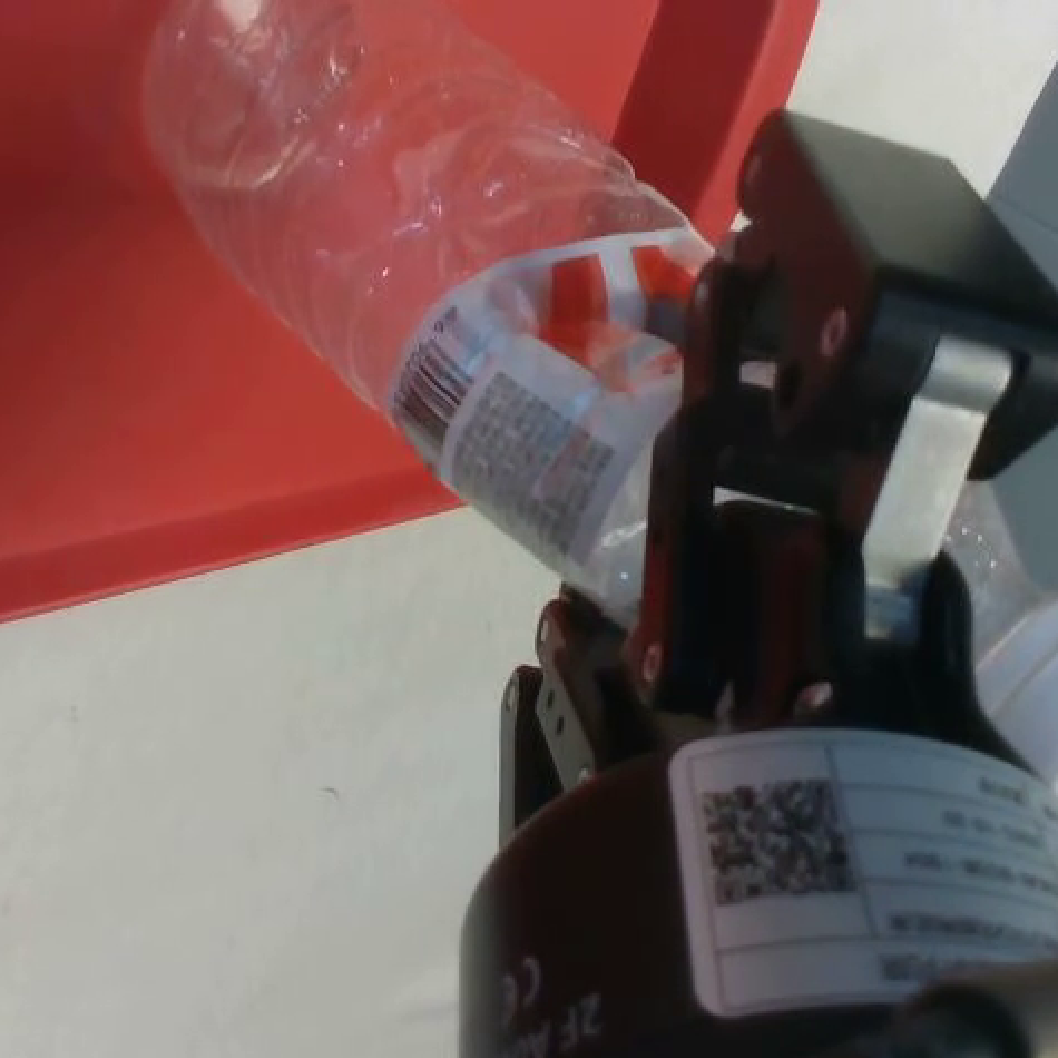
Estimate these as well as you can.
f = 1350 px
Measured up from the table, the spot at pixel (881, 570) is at 20.9cm.
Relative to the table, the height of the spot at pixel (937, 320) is 20.1cm.
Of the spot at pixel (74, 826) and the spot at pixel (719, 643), the spot at pixel (719, 643) is higher.
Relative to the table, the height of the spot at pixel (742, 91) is 2.9cm.
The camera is 25.6cm above the table.
